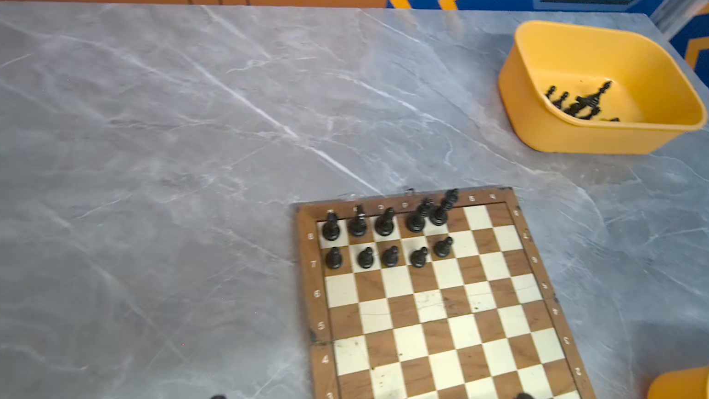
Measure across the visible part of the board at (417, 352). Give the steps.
Real span ≈ 24.0 cm
Edge pixels: (311, 365), (572, 335)
Span in pixels = √((572 − 311)² + (365 − 335)²) = 263 px
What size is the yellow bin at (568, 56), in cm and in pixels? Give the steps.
Real span ≈ 25.7 cm
Edge pixels: (499, 81), (703, 104)
Span in pixels = √((703 − 499)² + (104 − 81)²) = 205 px
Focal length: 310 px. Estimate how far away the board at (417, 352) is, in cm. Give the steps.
Depth = focal length × real span ÷ span in pixels = 310 × 24.0 ÷ 263 = 28.3 cm
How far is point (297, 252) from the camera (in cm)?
29.4
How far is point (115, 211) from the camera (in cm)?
27.9
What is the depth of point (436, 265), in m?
0.296
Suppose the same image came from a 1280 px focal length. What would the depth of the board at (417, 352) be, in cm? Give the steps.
Depth = focal length × real span ÷ span in pixels = 1280 × 24.0 ÷ 263 = 116.8 cm
